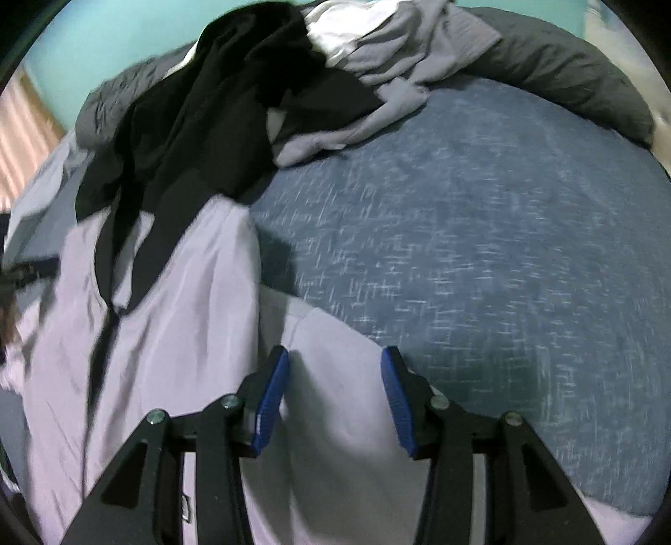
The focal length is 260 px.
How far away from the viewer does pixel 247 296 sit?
0.407 ft

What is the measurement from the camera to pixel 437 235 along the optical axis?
171 mm

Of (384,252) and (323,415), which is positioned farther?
(384,252)

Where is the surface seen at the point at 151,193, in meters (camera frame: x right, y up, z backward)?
(-0.186, 0.093, -0.200)

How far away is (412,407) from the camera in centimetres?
7.6

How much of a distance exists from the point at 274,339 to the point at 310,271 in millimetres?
53

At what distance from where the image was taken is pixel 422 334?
0.458 feet

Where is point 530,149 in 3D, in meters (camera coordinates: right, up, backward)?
(0.231, 0.162, -0.208)

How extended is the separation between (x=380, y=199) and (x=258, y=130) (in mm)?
138

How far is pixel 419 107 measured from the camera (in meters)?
0.273

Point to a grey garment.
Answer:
(399,63)

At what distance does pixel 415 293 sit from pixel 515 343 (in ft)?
0.235

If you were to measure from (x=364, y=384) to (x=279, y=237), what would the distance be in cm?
12.3

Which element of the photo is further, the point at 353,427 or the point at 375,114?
the point at 375,114

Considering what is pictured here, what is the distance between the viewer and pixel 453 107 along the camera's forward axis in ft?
0.873

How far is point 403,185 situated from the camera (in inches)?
7.88

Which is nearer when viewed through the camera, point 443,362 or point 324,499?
point 324,499

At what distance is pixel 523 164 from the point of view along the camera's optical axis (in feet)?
0.646
